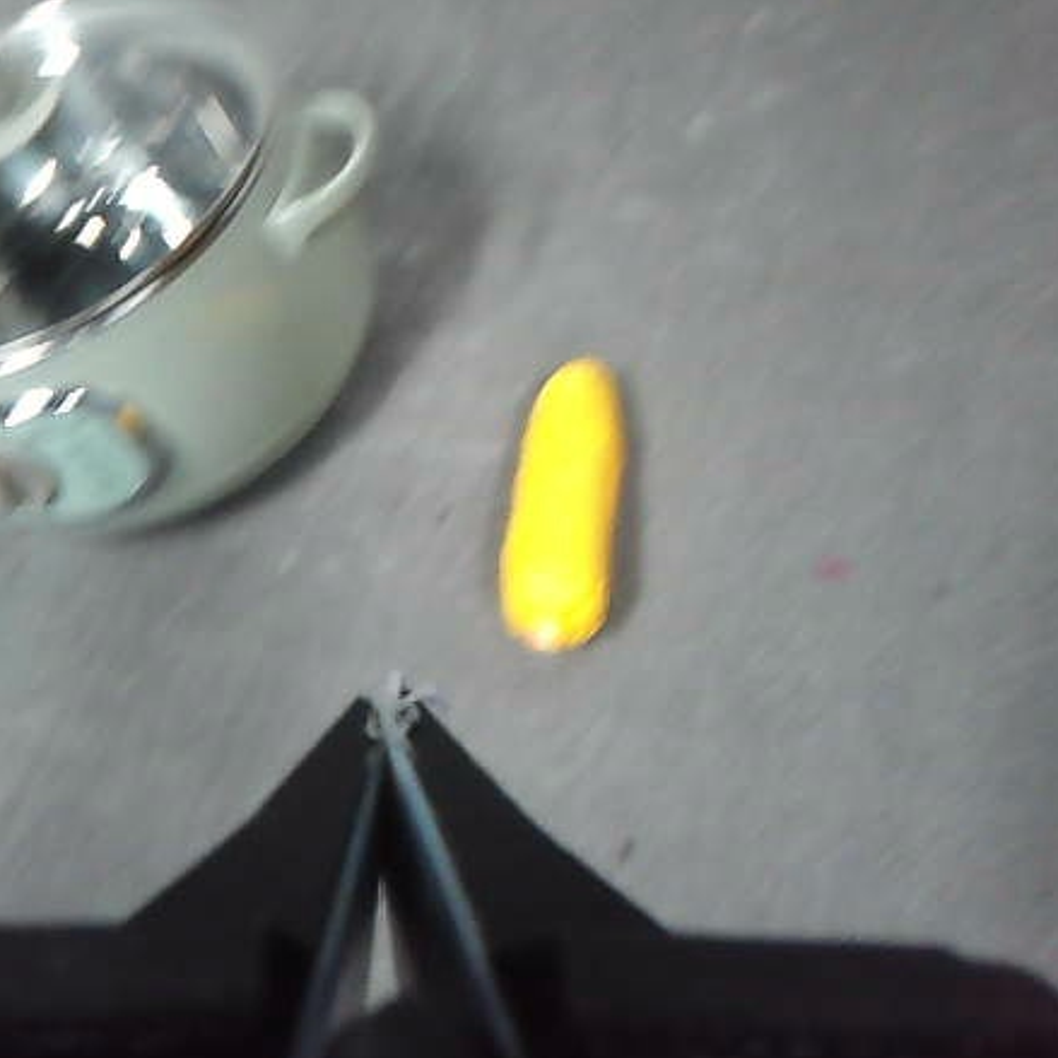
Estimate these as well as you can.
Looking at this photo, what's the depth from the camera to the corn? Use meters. 0.420
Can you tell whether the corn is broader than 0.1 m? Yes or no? No.
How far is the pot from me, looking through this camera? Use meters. 0.408
